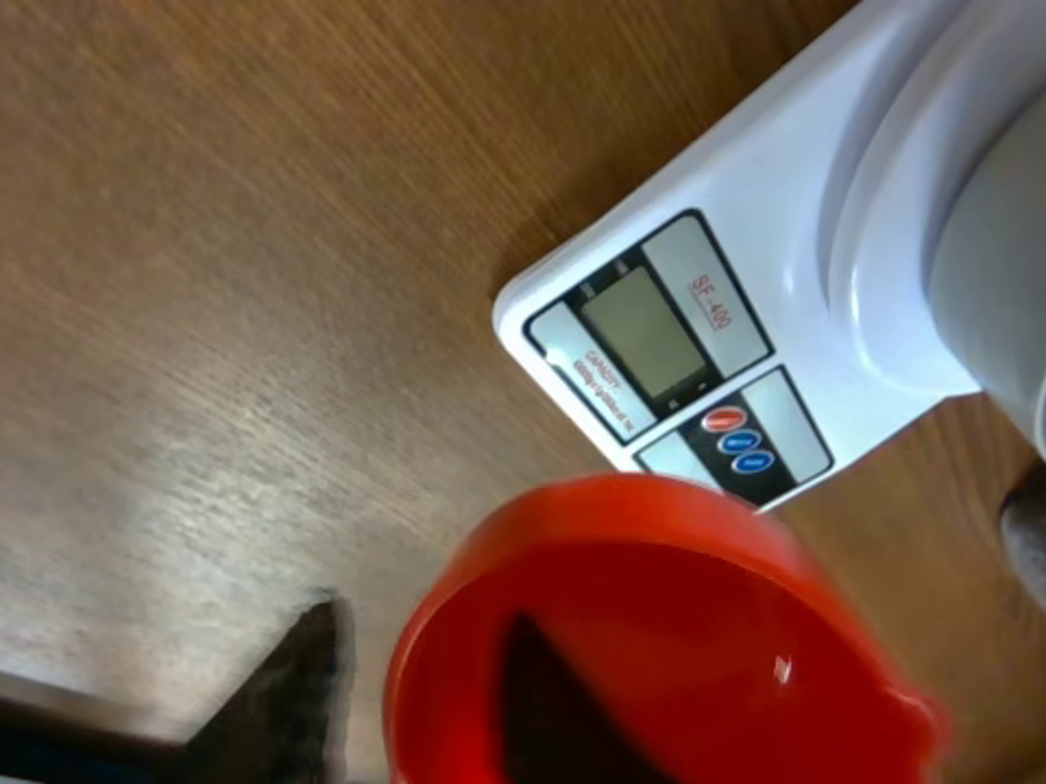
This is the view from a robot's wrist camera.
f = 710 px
- If this photo were cropped to just its left half, would most of the scale at (720, 327) survive the crop?
[A] yes
[B] no
- [B]
- To drag the red button at (724, 417) toward the centre of the photo, which way should it be pulled, right or left?
[A] left
[B] right
- [A]
